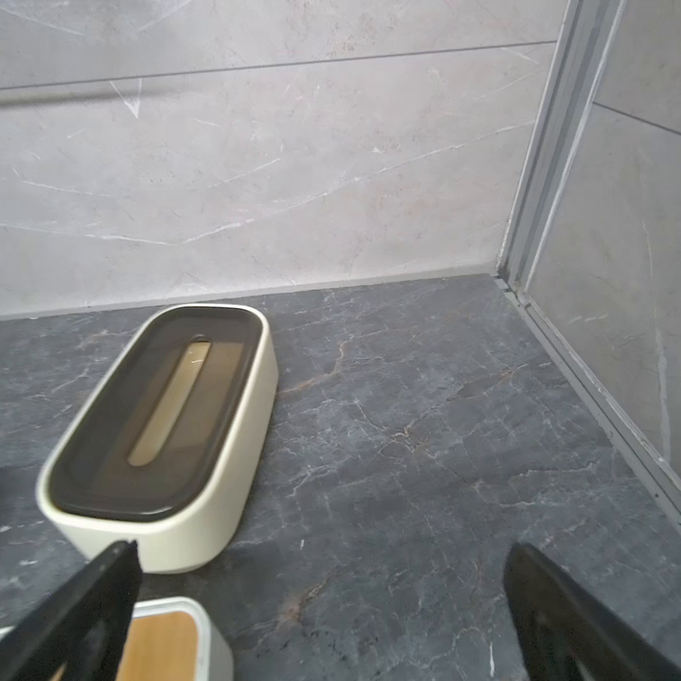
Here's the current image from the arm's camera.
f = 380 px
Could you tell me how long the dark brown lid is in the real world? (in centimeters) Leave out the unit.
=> 18.0
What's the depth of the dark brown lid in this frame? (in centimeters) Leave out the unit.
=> 24.5
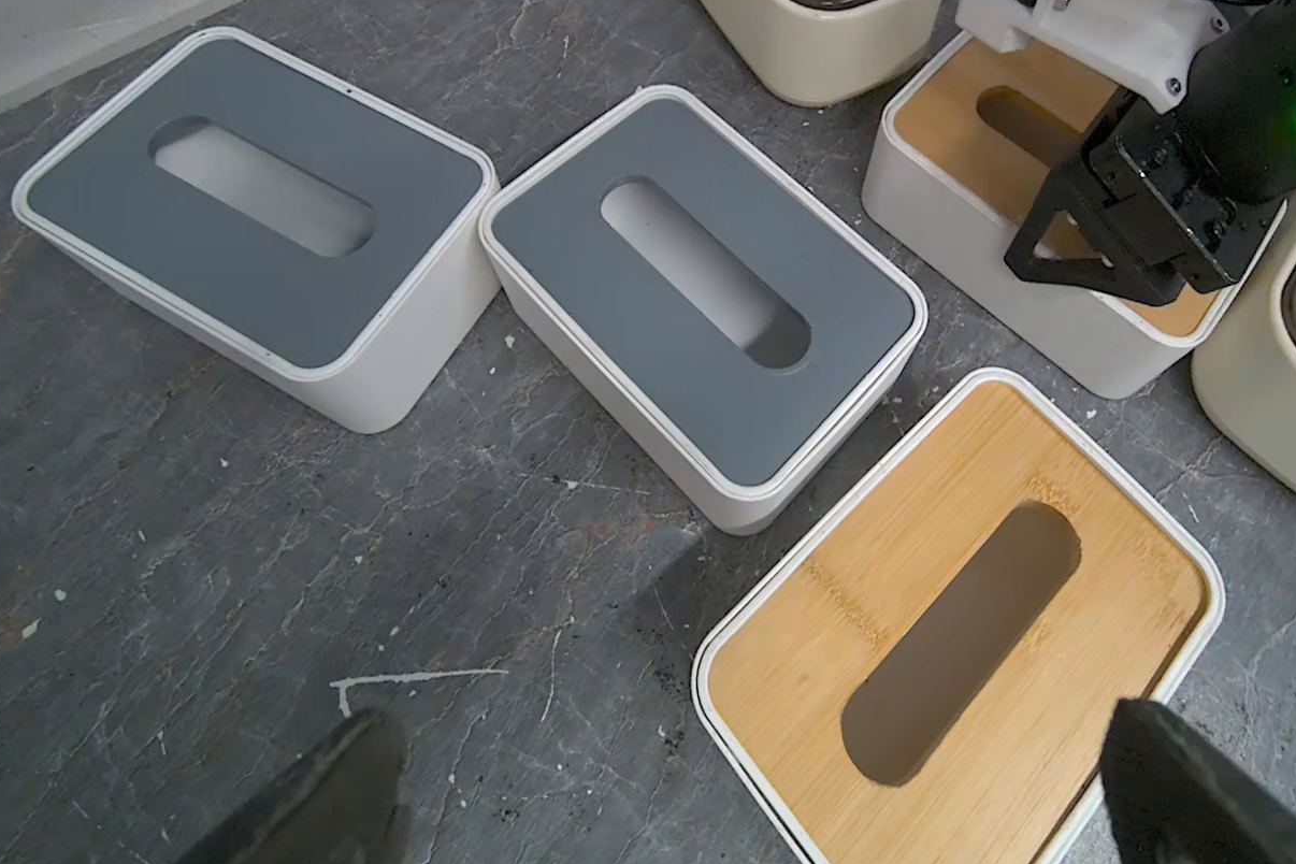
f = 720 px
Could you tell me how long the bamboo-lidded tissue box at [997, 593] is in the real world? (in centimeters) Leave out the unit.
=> 17.8
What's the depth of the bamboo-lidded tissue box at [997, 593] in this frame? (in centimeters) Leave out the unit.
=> 26.5
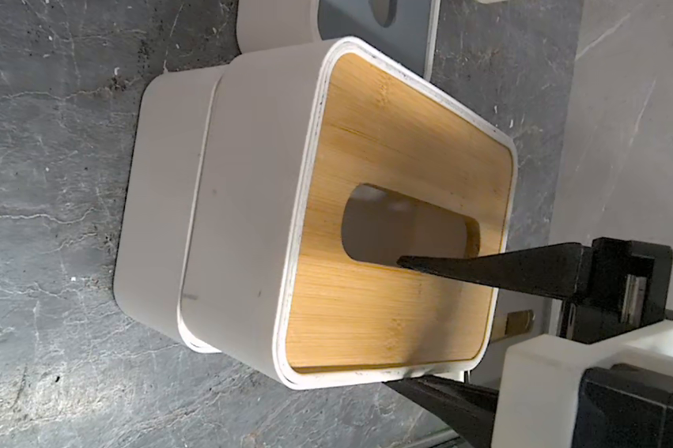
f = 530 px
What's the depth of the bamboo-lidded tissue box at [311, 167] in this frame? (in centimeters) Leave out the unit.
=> 18.7
